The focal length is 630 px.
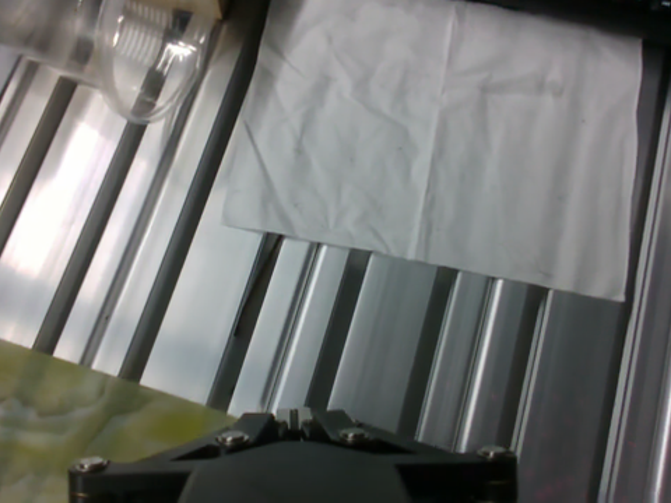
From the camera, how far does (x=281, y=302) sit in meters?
0.28

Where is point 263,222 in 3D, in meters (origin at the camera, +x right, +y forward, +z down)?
(-0.033, 0.287, -0.013)

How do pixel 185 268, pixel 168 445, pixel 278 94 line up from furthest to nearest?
1. pixel 278 94
2. pixel 185 268
3. pixel 168 445

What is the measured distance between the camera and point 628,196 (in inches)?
11.77

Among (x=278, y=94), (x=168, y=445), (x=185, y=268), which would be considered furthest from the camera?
(x=278, y=94)

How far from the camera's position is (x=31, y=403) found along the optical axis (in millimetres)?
262

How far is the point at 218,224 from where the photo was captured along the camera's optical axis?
0.29 m

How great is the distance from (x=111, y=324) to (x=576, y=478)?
0.21m

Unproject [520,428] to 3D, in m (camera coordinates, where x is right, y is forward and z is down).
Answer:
(0.078, 0.271, 0.074)

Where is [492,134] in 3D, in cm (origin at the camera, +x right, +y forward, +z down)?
(7.4, 30.3, -5.5)

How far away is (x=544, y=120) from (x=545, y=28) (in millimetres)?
50

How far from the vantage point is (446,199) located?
0.29 metres

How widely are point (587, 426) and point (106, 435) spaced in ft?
0.66

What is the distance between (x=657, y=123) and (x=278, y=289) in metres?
0.20

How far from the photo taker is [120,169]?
0.960 ft

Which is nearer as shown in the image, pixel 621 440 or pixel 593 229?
pixel 621 440

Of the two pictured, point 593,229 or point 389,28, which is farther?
point 389,28

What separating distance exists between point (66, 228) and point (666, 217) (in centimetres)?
27.4

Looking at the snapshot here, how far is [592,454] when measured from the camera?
27.0cm

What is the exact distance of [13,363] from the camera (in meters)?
0.27

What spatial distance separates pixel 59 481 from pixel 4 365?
0.179ft

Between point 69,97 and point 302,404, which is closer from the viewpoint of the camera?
point 302,404

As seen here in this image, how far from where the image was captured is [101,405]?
26.3 cm
